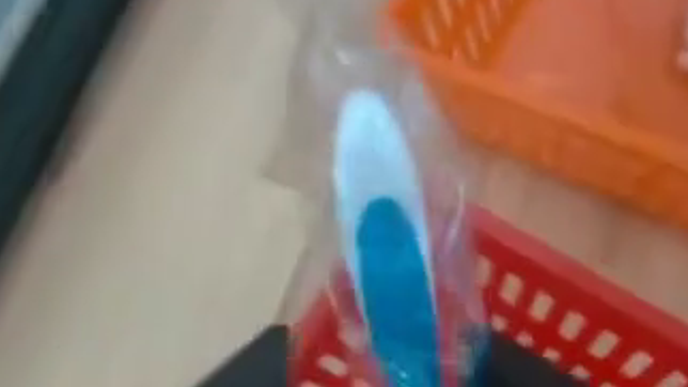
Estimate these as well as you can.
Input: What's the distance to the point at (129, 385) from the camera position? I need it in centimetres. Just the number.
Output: 20.1
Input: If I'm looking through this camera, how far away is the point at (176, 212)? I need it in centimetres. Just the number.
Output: 21.8
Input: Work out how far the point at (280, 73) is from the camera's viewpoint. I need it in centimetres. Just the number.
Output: 22.9
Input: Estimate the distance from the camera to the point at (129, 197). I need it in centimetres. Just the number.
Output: 22.3
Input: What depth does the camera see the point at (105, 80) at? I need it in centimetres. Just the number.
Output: 24.2
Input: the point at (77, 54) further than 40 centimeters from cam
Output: no
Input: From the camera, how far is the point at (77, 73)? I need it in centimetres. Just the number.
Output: 23.6
